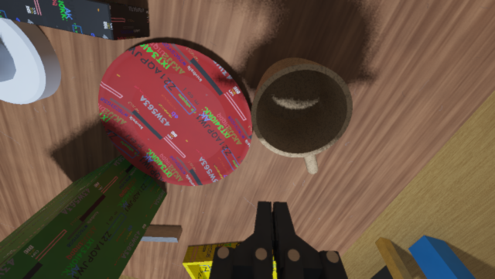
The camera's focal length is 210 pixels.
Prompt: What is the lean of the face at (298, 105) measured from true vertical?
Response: Approximately 90 deg.

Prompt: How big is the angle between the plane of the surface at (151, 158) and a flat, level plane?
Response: Approximately 20 deg.

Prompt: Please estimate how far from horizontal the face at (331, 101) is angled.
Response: Approximately 86 deg.

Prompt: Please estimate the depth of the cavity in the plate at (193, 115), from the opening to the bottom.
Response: Approximately 0.010m.

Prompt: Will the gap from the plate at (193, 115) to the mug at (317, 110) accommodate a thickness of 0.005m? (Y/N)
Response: Y.

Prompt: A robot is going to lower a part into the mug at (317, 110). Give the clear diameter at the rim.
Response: Approximately 0.064m.

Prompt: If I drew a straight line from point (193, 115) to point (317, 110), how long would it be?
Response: Approximately 0.126m.

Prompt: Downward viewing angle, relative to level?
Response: Approximately 61 deg.

